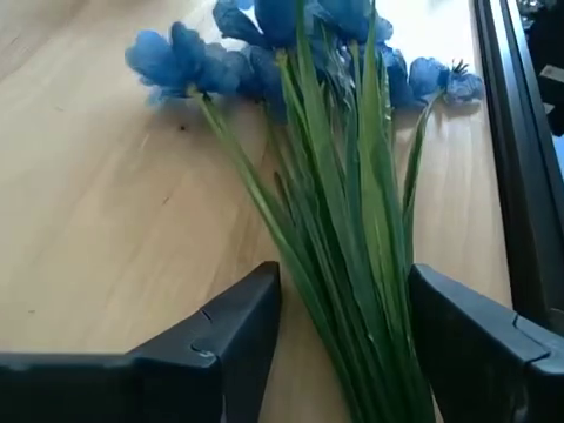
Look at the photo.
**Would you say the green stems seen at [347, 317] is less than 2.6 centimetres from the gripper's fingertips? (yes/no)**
Yes.

